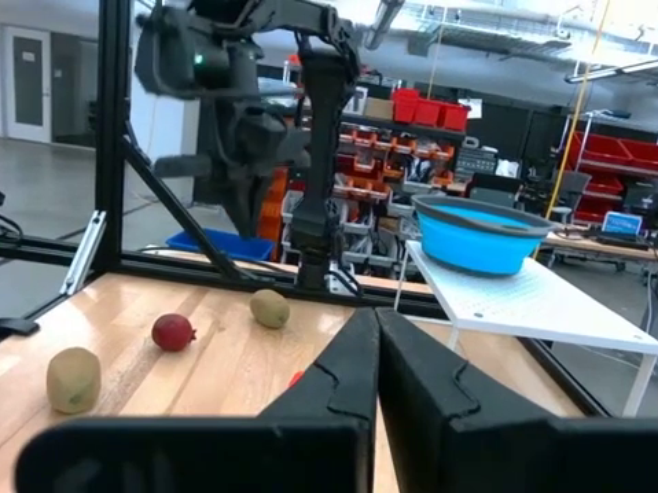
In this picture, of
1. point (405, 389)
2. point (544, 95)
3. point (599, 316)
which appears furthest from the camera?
point (544, 95)

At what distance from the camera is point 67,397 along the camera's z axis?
40.9 centimetres

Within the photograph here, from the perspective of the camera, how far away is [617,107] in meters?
4.723

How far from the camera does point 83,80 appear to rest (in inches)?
194.34

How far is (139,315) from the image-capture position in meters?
0.633

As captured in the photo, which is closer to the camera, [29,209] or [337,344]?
[337,344]

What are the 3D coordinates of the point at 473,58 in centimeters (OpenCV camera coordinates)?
(151.3, -197.5, 466.1)

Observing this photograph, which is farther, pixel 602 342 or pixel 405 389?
pixel 602 342

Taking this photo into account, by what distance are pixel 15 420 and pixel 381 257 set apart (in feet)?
6.577

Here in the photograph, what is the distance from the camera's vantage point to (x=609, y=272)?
4.660 m

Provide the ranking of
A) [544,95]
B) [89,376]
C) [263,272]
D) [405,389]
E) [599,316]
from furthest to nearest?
[544,95] > [263,272] > [599,316] > [89,376] > [405,389]

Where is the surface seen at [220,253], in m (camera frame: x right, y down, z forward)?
(-0.188, 0.012, 0.771)

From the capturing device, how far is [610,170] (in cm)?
403.1

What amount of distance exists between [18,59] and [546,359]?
6018 millimetres

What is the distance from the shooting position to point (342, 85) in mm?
662

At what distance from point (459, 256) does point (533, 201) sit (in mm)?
2641

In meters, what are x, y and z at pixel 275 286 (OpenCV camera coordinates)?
(-0.094, 0.070, 0.779)

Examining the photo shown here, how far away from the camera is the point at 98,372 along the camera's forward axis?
440 millimetres

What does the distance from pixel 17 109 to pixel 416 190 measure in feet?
16.268

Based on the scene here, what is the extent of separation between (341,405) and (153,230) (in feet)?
12.381

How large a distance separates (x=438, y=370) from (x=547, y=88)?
5402mm

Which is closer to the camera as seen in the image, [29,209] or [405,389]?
[405,389]

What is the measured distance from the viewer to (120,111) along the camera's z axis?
2.308 ft
